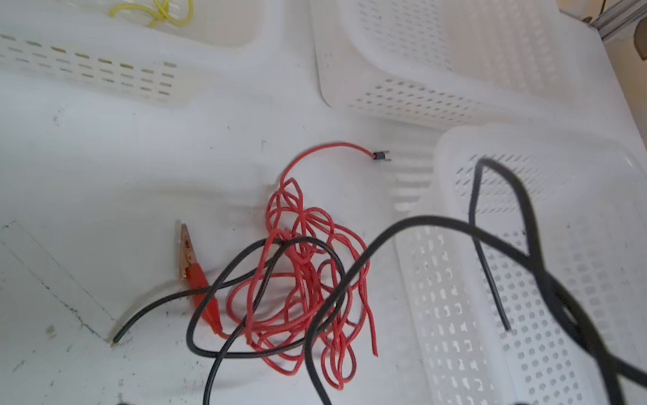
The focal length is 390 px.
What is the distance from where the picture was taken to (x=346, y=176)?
334 mm

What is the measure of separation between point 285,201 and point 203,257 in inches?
2.86

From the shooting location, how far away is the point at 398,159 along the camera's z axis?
14.56 inches

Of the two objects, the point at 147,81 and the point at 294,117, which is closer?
the point at 147,81

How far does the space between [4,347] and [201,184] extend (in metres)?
0.14

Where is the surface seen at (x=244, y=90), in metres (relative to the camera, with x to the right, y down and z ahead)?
(-0.064, -0.085, 0.317)

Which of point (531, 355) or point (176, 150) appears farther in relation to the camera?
point (531, 355)

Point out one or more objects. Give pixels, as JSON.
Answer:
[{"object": "red cable", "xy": [302, 273]}]

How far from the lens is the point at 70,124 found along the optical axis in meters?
0.25

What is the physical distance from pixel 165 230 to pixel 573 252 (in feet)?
1.25

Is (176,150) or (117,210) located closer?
(117,210)

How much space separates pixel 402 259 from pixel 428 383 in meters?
0.09

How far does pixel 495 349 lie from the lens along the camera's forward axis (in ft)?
0.67

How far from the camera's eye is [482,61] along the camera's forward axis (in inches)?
17.17

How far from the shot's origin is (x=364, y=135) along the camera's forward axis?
36.0 cm

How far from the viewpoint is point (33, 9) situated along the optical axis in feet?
0.52

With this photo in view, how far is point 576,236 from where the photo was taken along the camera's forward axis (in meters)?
0.39

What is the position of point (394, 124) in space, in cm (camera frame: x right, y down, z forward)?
(6.9, -7.2, 38.3)
